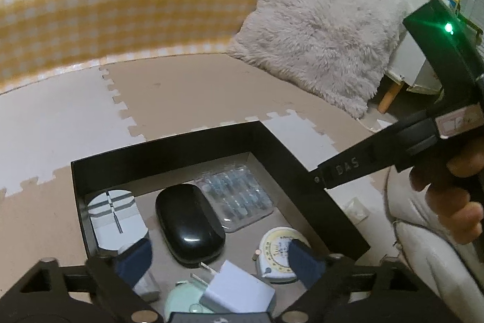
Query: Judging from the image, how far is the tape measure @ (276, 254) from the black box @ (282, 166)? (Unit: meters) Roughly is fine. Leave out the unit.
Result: 0.09
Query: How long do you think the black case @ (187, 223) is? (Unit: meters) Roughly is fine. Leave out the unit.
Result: 0.08
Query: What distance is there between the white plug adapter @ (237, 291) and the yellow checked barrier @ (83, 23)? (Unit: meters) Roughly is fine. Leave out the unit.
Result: 0.50
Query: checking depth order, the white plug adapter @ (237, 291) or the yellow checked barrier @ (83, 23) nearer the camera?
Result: white plug adapter
